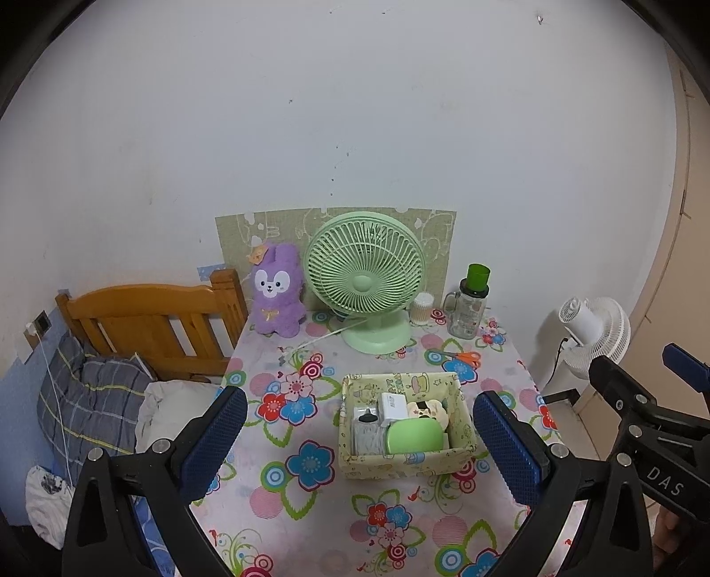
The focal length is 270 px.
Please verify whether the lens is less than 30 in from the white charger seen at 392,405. yes
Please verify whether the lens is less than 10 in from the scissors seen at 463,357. no
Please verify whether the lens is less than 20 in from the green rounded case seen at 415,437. yes
